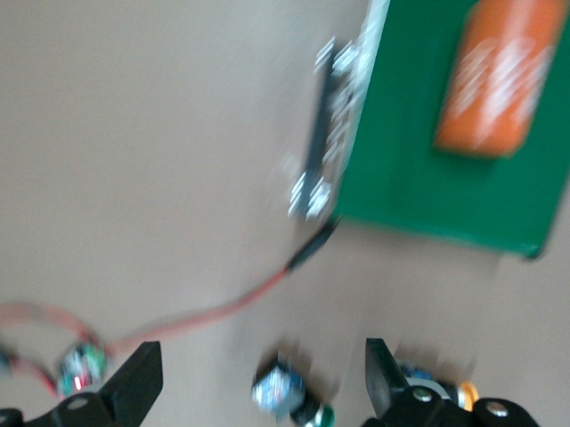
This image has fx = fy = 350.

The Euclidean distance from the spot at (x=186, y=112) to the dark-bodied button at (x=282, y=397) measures 26.0 cm.
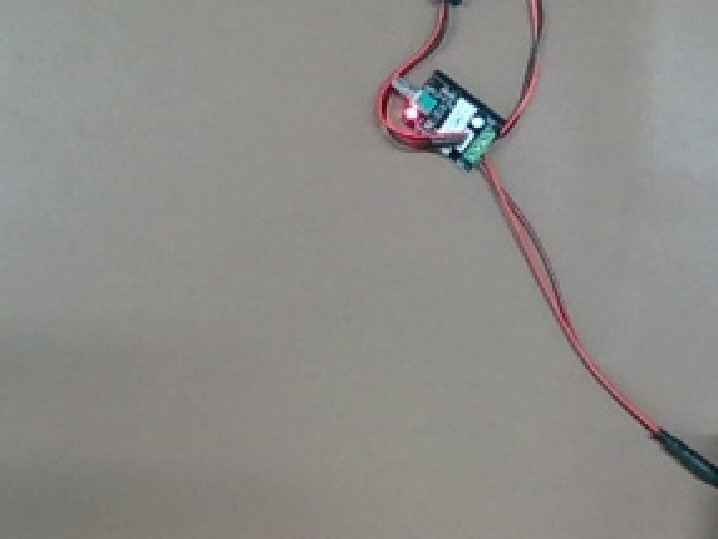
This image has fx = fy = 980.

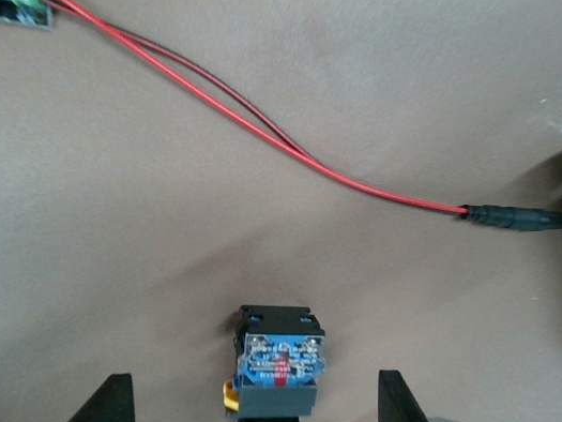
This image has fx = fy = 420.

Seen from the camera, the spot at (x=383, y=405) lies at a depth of 14.2 cm.
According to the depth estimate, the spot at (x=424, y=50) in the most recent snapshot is 18.1 cm from the camera.
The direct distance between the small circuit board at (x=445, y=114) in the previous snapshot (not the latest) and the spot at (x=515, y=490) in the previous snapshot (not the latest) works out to 22.3 cm.
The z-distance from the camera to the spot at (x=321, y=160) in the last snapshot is 18.3 cm.
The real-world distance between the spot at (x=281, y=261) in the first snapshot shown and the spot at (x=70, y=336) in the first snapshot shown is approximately 21.4 cm.
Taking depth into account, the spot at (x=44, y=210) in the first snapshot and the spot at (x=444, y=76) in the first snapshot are 33.8 cm apart.
